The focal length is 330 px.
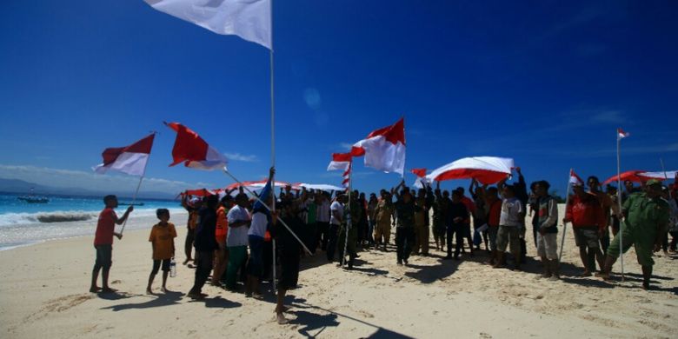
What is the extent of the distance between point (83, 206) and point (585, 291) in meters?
75.8

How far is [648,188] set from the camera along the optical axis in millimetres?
6418

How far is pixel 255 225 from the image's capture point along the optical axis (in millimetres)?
6305

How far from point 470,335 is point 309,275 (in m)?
4.44

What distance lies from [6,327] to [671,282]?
12.3 metres

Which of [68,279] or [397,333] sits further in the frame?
[68,279]

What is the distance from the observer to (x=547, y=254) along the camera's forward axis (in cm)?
715

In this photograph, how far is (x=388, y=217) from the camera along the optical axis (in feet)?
37.8

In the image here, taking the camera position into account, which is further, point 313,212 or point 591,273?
point 313,212

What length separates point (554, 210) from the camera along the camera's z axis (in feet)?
23.0

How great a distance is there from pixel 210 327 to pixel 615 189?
11799 millimetres

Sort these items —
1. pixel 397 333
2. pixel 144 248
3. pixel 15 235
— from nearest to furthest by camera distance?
1. pixel 397 333
2. pixel 144 248
3. pixel 15 235

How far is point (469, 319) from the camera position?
199 inches

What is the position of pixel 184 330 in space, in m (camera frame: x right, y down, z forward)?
(-2.24, 2.35, 4.80)

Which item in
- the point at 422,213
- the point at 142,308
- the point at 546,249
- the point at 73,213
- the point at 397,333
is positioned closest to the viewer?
the point at 397,333

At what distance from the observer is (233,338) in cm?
453

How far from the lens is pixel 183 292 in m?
6.72

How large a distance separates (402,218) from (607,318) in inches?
177

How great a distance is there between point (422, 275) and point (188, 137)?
5891mm

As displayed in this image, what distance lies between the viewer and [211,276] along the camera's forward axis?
792 cm

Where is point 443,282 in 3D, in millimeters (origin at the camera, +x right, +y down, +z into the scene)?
(2264, 2451, 7125)

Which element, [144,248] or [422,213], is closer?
[422,213]

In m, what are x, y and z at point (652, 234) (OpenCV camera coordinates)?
(5.97, 1.23, 6.29)
